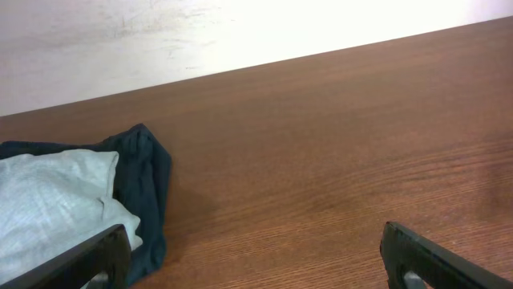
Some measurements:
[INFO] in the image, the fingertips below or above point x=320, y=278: Above
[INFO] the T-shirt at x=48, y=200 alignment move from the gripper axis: Left: 174 mm / down: 64 mm
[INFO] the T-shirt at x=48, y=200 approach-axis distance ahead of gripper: 102 mm
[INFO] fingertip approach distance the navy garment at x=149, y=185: 175 mm
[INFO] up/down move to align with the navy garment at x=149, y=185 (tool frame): Down: 99 mm
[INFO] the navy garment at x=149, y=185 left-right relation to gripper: Left
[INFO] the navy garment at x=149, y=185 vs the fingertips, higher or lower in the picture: Higher
